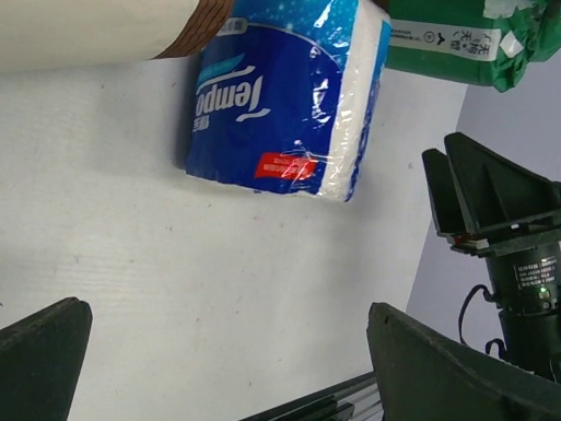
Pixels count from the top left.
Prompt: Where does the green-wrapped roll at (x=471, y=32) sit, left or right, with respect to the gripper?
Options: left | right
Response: right

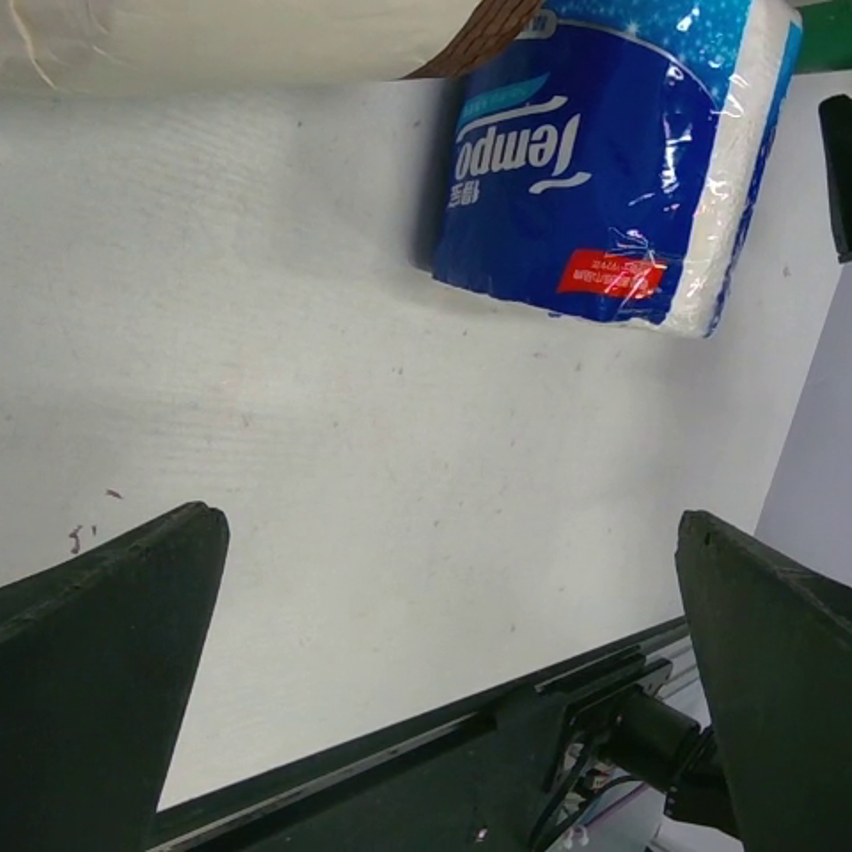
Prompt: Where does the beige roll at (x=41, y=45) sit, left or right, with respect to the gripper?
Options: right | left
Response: left

